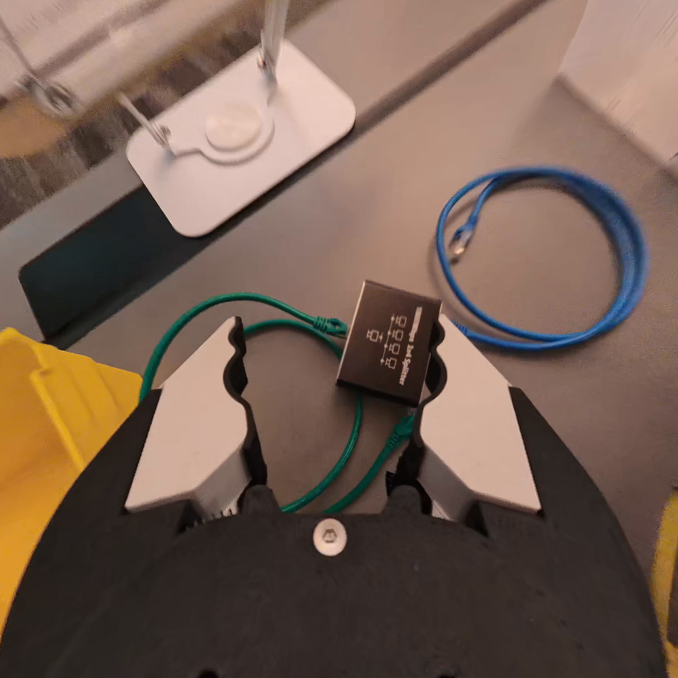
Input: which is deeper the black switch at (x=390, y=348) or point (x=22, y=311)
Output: My answer is point (x=22, y=311).
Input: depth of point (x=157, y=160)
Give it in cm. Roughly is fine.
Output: 31 centimeters, roughly.
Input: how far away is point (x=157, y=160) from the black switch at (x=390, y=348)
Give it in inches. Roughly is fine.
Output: It's about 13 inches.
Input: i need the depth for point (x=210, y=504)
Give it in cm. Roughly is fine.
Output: Point (x=210, y=504) sits about 6 centimeters away.
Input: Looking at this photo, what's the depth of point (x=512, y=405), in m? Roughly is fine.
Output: I'd say 0.08 meters.
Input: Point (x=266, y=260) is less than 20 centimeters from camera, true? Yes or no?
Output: No.
